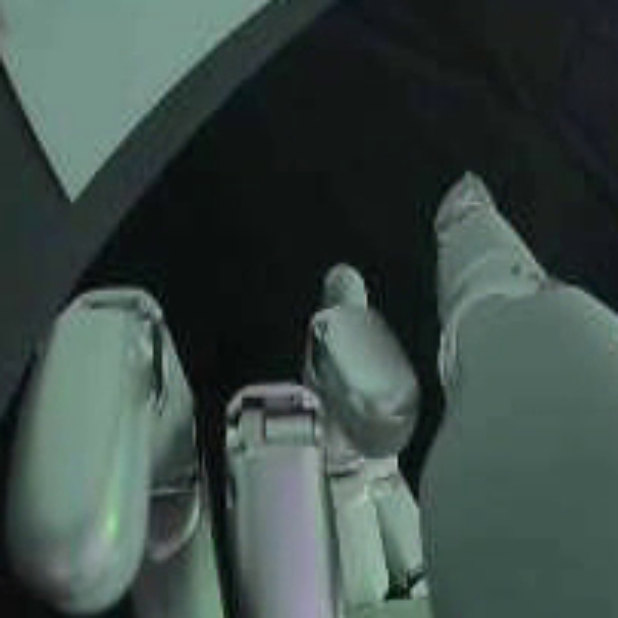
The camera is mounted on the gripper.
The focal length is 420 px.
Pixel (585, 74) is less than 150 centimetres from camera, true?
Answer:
Yes
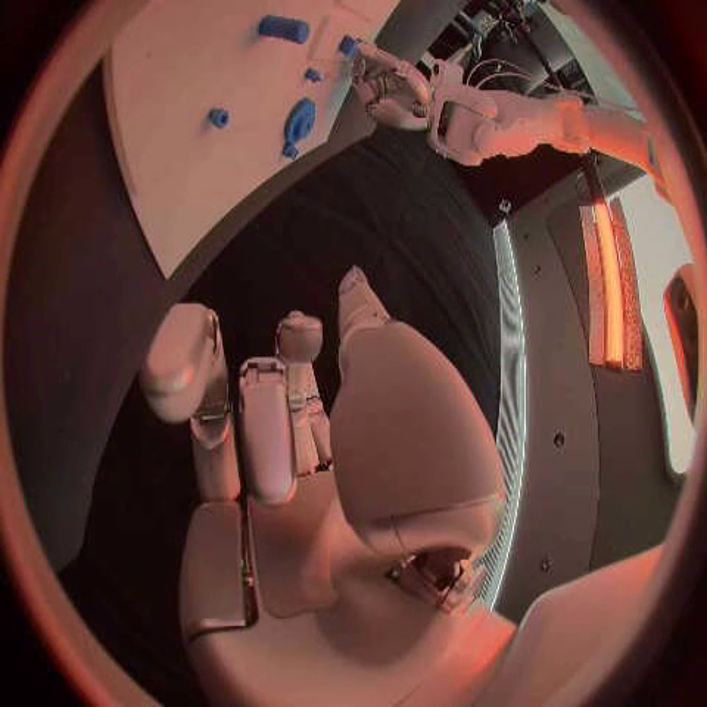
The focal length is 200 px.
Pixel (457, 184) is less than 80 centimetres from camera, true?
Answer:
No
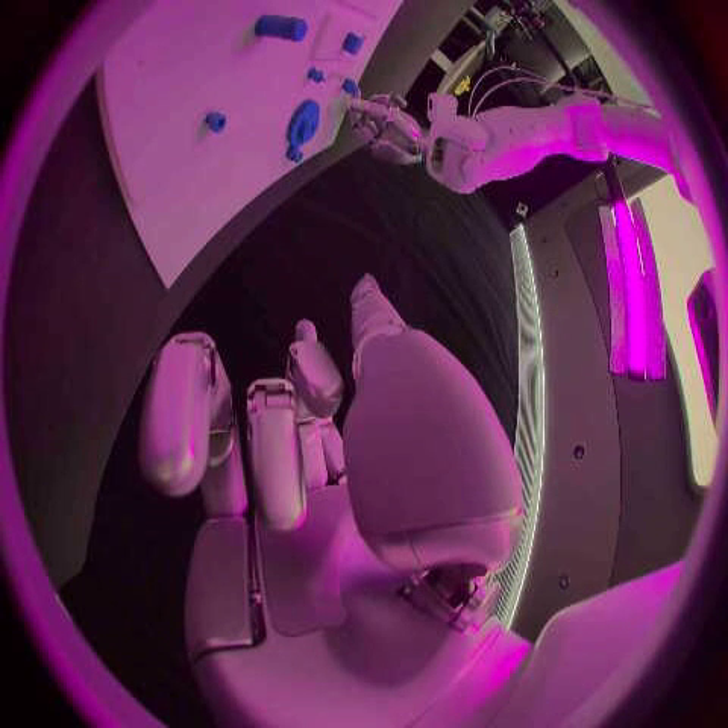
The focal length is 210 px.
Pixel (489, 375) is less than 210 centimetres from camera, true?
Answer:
Yes
